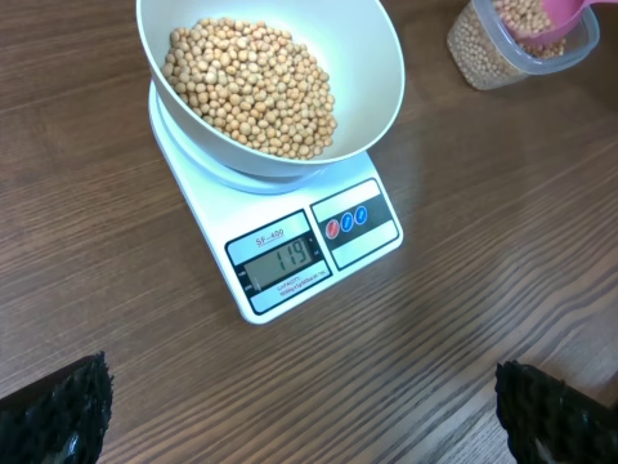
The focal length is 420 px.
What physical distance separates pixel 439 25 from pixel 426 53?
0.049 metres

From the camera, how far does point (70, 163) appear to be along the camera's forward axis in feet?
0.925

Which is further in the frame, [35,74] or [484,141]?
[484,141]

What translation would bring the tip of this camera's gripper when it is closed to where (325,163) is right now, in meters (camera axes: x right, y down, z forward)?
(0.009, -0.072, 0.139)

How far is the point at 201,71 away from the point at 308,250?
143mm

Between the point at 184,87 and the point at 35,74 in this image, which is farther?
the point at 35,74

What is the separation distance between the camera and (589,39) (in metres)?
0.442

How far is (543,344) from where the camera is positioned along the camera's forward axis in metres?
0.395

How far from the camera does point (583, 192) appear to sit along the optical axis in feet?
1.561

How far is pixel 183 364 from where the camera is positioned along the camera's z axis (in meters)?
0.275

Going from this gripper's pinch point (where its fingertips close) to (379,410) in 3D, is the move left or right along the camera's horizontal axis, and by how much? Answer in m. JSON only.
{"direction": "right", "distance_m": 0.054}

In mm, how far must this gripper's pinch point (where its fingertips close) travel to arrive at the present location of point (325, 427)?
230

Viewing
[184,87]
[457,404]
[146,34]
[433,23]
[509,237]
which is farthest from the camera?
[433,23]

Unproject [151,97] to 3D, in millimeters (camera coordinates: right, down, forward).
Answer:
(-110, -94, 291)

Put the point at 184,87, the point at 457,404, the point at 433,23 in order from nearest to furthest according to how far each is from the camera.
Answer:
1. the point at 184,87
2. the point at 457,404
3. the point at 433,23

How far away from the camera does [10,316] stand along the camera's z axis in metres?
0.247

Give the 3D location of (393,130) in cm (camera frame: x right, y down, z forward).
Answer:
(8.0, -9.5, 39.3)

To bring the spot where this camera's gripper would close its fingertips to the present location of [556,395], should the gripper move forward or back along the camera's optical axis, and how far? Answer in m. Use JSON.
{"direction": "back", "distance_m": 0.018}

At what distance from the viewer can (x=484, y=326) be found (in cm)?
37.5

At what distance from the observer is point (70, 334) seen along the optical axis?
256 mm

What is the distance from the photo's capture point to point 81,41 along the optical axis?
30.7 cm

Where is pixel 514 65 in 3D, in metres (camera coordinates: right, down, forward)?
(0.193, -0.157, 0.388)

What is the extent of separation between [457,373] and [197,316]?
222 millimetres

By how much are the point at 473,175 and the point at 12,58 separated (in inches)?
15.59

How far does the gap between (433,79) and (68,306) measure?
38.6cm

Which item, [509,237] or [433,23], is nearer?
[509,237]

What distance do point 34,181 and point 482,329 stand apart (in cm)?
37.0
